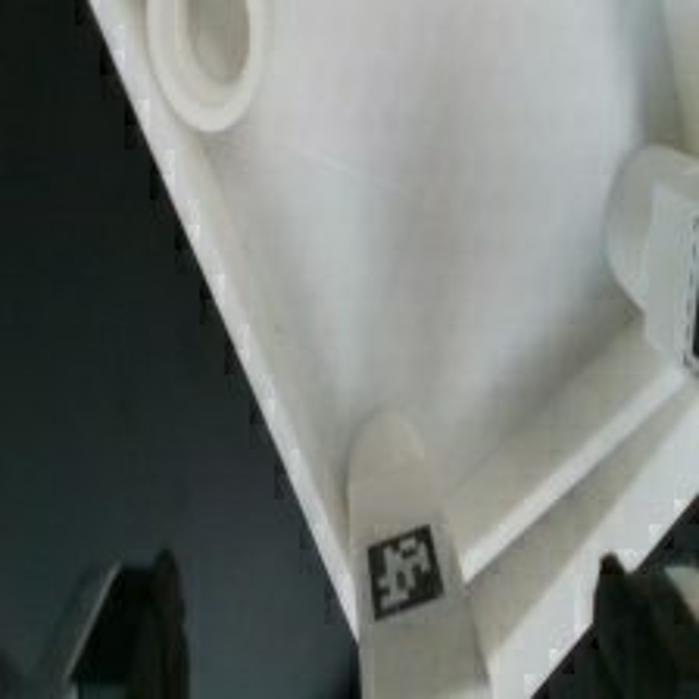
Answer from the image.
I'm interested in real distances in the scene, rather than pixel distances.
Straight-line distance, pixel (376, 45) to pixel (672, 475)?
Answer:
141 millimeters.
Please compute the straight-line distance between pixel (63, 538) and pixel (179, 488).
Answer:
51 millimeters.
How far is it from pixel (425, 372) over to pixel (563, 503)?
Answer:
65 millimeters.
How far from the camera would you say pixel (63, 538) is?
Answer:
207 millimeters.
In this picture, how far from the camera is pixel (672, 475)?
Answer:
185 millimeters.
Find the distance between pixel (497, 279) and the camera.
Answer:
190 millimeters.
